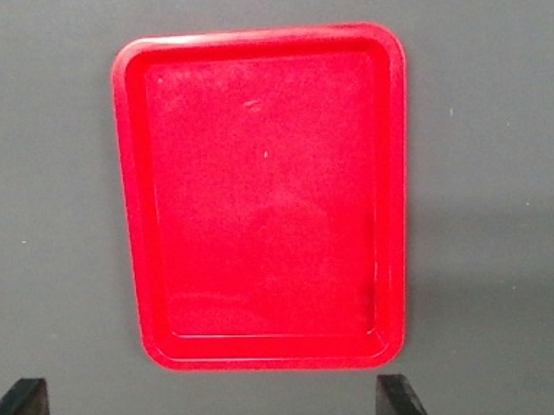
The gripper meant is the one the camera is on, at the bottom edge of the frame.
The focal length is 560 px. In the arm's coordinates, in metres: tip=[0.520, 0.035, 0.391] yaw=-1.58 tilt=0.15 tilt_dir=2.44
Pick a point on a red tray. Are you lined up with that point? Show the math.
Red tray: pixel (261, 138)
Spot straight below the gripper: (278, 182)
Error right in the image ≈ -0.017 m
Error up in the image ≈ 0.044 m
Image right, in the arm's axes = (cos(yaw), sin(yaw)) = (cos(-1.58), sin(-1.58)) = (-0.009, -1.000)
Image up, in the arm's axes = (-sin(yaw), cos(yaw)) = (1.000, -0.009)
Move = error right * image right + error up * image up = -0.017 * (-0.009, -1.000) + 0.044 * (1.000, -0.009) = (0.044, 0.017) m
Target = tip + move = (0.520, 0.035) + (0.044, 0.017) = (0.564, 0.052) m
Length of the move = sqrt(0.044^2 + 0.017^2) = 0.047 m
Lined up (within 0.02 m)? 0.047 >= 0.02, so no
